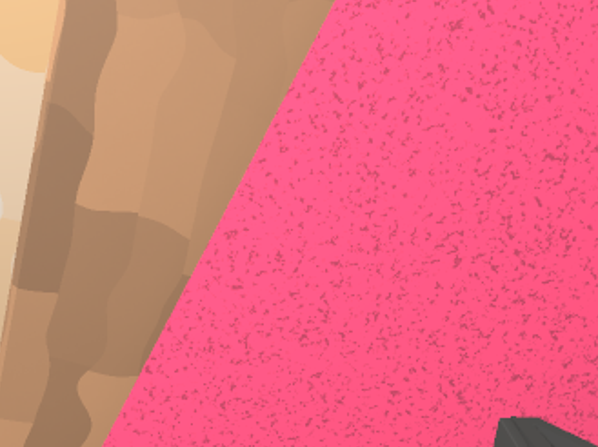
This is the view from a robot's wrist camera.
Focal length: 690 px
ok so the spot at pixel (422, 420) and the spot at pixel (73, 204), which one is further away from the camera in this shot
The spot at pixel (422, 420).
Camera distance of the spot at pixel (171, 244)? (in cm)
15.6 cm.
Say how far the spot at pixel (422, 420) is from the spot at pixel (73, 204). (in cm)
10.1 cm.
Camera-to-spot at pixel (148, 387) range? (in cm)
16.4 cm.
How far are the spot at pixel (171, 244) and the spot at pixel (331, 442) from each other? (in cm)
6.6 cm.
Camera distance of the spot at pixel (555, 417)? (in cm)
18.2 cm.
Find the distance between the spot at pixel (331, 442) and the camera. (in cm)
17.6 cm.
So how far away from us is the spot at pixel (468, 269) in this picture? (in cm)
16.5 cm.
